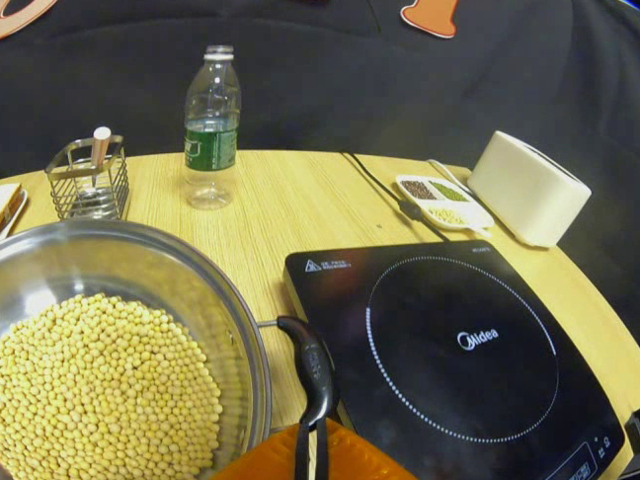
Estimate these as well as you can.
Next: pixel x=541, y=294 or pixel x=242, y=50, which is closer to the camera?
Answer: Pixel x=541, y=294.
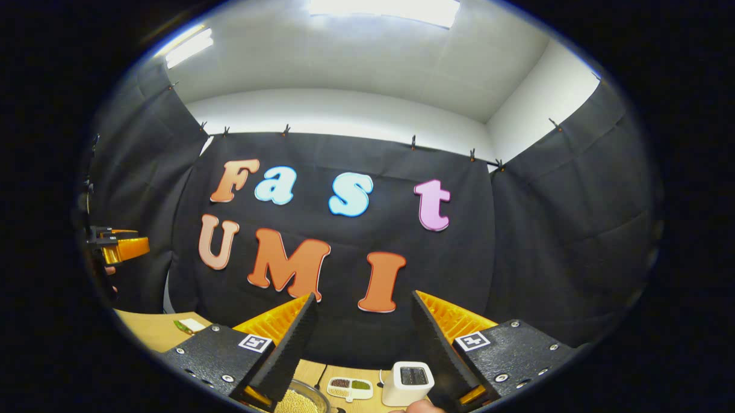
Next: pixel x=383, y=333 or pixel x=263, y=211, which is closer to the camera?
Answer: Pixel x=383, y=333.
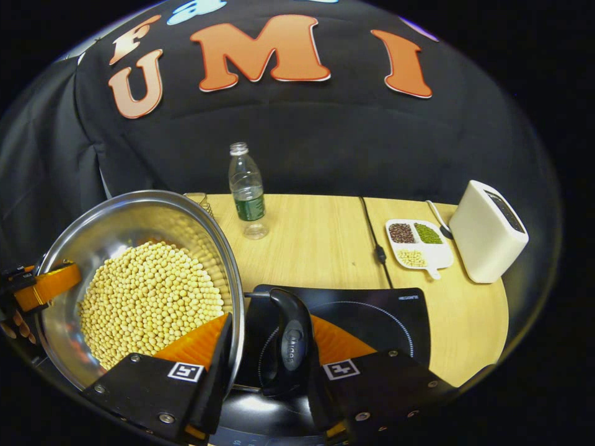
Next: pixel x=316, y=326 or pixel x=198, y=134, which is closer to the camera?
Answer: Pixel x=316, y=326.
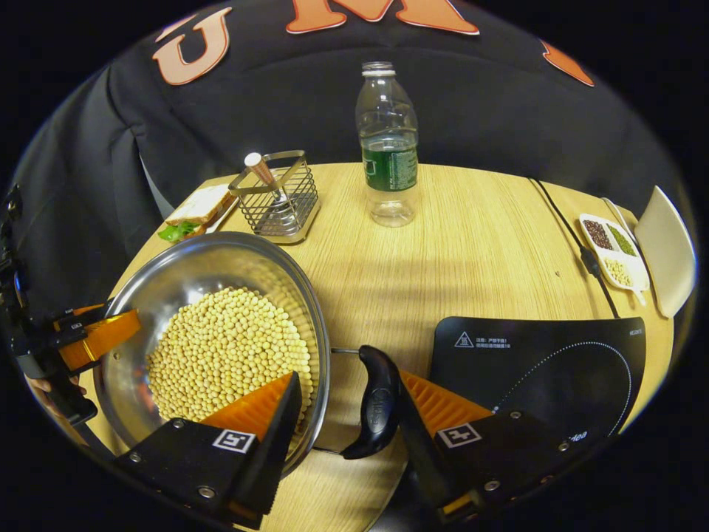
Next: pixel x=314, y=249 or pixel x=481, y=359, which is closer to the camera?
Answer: Pixel x=481, y=359.
